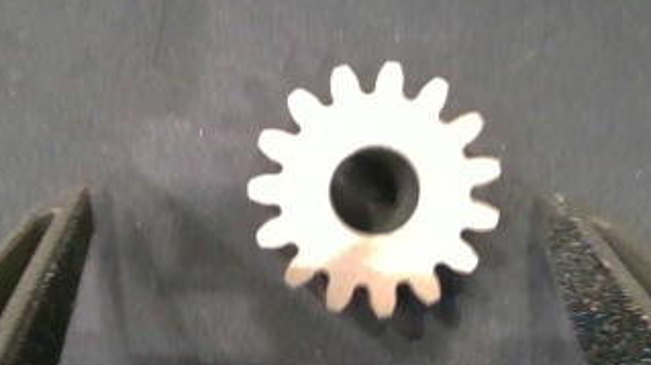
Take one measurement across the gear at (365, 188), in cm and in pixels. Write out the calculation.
Physical size ≈ 3.7 cm
Endpoints: (250, 183), (470, 193)
Size in pixels = sqrt((470 - 250)^2 + (193 - 183)^2) = 220 px
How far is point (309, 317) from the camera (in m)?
0.136
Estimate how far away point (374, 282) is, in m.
0.112
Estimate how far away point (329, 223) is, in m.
0.112
